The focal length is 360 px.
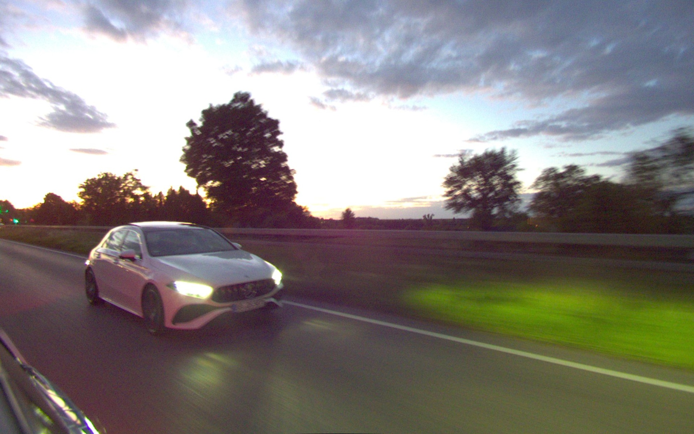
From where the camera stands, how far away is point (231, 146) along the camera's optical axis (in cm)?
3103

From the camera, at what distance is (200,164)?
33077mm

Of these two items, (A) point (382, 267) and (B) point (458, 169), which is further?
(B) point (458, 169)

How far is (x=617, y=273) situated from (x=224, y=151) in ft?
97.1

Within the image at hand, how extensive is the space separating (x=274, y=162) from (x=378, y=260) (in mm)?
29628

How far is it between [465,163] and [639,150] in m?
33.2

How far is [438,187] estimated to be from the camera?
63.1 metres

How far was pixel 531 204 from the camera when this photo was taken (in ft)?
228

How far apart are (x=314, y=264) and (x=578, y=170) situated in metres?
66.1

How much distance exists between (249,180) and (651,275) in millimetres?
29188

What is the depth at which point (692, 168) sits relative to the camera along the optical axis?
23893 mm

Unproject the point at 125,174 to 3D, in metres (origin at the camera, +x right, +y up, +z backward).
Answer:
(-35.96, 6.73, -60.05)

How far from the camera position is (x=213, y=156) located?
30.5m

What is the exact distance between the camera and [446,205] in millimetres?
61523

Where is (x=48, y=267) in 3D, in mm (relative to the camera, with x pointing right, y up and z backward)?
(-9698, -1654, -11928)

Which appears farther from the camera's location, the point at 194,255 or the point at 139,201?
the point at 139,201

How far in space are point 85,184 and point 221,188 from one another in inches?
1901

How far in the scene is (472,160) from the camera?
5988 centimetres

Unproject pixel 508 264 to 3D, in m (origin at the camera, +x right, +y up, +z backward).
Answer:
(2.93, -0.83, -6.33)

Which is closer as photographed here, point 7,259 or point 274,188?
point 7,259

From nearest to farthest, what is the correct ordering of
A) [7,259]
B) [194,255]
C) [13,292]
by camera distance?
[194,255]
[13,292]
[7,259]

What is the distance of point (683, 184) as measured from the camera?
23656 millimetres

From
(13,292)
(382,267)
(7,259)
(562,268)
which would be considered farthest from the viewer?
(7,259)
